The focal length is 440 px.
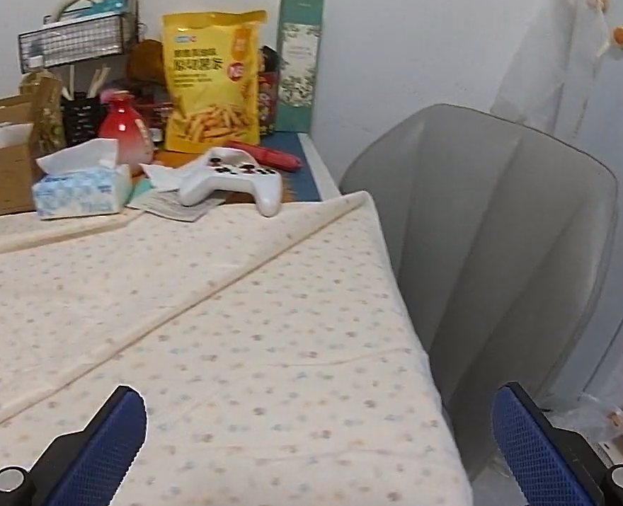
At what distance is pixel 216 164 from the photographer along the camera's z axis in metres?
0.653

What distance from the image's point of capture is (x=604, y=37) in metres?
0.810

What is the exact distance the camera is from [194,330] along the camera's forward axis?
0.404m

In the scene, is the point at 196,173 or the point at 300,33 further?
the point at 300,33

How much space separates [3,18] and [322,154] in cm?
92.6

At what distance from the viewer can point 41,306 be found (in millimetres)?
408

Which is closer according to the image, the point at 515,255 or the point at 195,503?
the point at 195,503

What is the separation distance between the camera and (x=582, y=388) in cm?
102.4

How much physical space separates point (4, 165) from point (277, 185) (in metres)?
0.437

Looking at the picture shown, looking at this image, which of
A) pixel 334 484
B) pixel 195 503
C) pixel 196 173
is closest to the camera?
pixel 195 503

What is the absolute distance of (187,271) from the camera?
46.5 centimetres

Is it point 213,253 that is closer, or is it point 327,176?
point 213,253

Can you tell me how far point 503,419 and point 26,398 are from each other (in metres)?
0.364

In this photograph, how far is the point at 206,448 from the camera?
0.293m

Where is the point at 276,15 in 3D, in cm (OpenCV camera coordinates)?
(-8.3, -55.6, 91.2)

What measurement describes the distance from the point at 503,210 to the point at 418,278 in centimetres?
19.1

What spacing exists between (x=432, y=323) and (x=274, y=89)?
58.5 centimetres

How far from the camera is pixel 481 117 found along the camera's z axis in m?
0.676

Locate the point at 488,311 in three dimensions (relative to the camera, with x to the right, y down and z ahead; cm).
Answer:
(26.9, 8.7, 62.1)

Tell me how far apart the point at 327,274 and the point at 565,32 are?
1.029 metres

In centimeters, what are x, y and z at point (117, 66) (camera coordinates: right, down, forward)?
(-42.9, -41.4, 83.3)

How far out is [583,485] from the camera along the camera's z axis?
6.2cm

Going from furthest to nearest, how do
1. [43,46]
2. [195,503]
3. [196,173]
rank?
[43,46], [196,173], [195,503]
